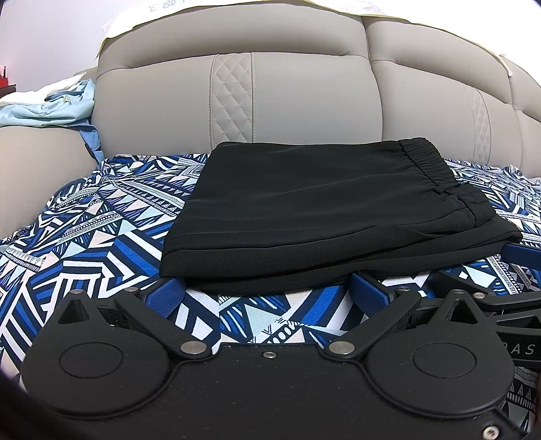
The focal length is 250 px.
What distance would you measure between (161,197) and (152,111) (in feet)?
0.92

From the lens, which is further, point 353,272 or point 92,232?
point 92,232

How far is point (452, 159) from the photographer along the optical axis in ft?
1.67

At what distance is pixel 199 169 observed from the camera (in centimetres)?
37.2

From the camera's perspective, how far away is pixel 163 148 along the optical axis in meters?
0.46

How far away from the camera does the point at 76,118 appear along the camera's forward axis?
1.293ft

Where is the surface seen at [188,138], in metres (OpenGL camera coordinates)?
(-0.158, 0.147, -0.459)

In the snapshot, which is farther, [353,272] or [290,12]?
[290,12]

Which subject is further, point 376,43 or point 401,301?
point 376,43

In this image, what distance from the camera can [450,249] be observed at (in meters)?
0.15

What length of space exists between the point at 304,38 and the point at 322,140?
24.3cm

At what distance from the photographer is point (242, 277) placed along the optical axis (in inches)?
5.57

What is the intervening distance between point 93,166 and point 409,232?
1.762 feet

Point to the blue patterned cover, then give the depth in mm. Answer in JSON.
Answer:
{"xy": [101, 237], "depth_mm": 192}

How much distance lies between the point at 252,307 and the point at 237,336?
21 millimetres

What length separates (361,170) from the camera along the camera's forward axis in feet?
0.86

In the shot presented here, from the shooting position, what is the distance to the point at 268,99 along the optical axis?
0.45 metres

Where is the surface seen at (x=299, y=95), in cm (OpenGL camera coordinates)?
(5.8, 23.4, -45.8)
